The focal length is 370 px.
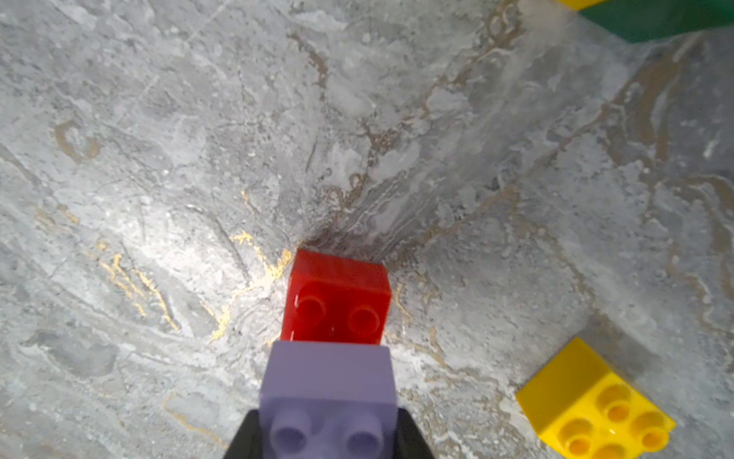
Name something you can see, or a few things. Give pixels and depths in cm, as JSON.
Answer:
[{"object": "lilac brick", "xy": [328, 400], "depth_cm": 8.0}, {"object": "red brick", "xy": [337, 294], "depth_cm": 10.6}]

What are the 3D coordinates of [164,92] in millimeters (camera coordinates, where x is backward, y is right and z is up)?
(-107, -63, 40)

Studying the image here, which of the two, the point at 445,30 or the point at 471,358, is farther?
the point at 471,358

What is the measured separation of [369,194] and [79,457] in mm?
162

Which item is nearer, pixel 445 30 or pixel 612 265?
pixel 445 30

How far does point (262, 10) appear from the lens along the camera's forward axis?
103 mm

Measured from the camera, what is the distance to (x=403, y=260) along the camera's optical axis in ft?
0.426

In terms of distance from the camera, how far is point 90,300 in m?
0.124

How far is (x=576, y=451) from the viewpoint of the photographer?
0.433ft

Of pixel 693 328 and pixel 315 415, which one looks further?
pixel 693 328

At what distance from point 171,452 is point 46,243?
0.094 m

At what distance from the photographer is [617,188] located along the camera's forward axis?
129 millimetres

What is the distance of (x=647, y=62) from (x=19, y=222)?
0.208 metres

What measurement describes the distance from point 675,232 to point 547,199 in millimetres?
46

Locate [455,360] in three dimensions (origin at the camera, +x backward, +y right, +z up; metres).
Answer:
(-0.144, 0.033, -0.047)

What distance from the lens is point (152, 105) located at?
10.7cm

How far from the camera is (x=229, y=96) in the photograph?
10.9cm

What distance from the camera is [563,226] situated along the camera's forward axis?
131 millimetres
